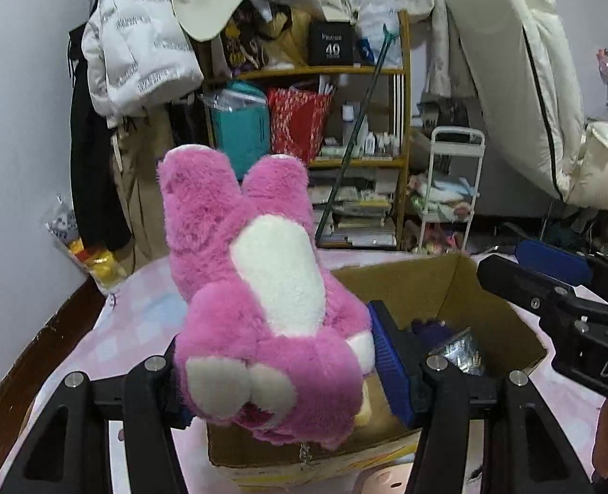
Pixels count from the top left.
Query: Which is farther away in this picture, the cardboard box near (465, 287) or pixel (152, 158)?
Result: Probably pixel (152, 158).
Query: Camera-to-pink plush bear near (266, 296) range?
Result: Its depth is about 8.8 centimetres.
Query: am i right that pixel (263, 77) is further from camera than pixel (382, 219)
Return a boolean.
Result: false
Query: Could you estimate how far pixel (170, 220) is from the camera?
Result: Around 8.9 centimetres.
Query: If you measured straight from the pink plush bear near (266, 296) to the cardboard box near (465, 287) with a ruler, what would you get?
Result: About 24.6 centimetres apart.
